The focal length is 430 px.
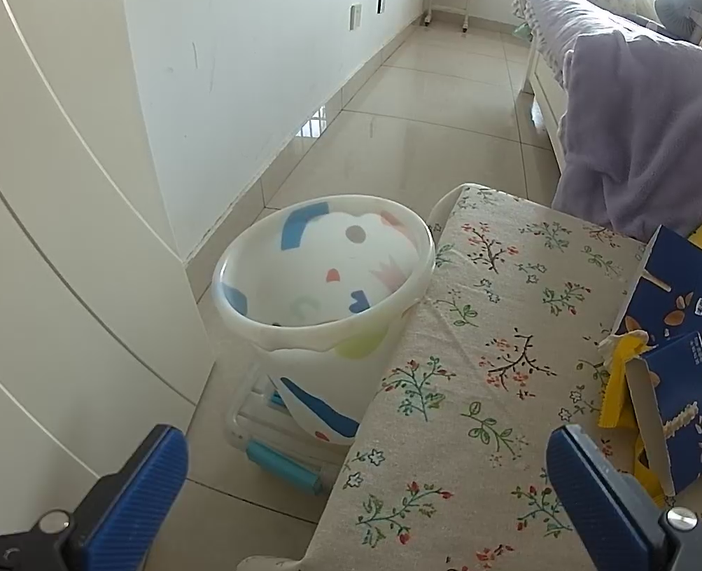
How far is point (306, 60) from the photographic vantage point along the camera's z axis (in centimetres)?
96.3

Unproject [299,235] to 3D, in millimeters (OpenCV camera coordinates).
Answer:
(-52, -51, 430)

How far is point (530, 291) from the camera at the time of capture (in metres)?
0.319

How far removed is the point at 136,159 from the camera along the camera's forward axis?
36.1 centimetres

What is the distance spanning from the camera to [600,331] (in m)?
0.292

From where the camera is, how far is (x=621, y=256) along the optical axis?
35.7cm

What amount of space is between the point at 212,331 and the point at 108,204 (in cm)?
37.7

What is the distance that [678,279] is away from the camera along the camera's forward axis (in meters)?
0.251

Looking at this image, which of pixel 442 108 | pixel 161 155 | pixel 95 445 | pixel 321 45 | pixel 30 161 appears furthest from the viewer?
pixel 442 108

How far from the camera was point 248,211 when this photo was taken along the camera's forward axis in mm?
854

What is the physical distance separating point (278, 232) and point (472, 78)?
1621 mm

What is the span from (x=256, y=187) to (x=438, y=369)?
0.699 m

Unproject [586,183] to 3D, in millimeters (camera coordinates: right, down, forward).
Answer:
(270, -121, 436)

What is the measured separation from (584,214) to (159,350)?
20.68 inches

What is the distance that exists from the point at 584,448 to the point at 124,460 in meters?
0.449

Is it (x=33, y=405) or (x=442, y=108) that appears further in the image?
(x=442, y=108)

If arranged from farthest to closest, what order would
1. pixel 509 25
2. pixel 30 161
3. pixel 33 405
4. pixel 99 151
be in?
pixel 509 25, pixel 99 151, pixel 33 405, pixel 30 161

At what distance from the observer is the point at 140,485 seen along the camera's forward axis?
0.253 feet

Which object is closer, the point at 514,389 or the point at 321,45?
the point at 514,389

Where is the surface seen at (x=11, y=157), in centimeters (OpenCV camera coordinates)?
(-22.5, -8.8, 21.1)

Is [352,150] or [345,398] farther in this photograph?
[352,150]

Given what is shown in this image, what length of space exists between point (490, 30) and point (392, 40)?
1.281 meters

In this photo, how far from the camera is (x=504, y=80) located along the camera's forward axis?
5.618ft
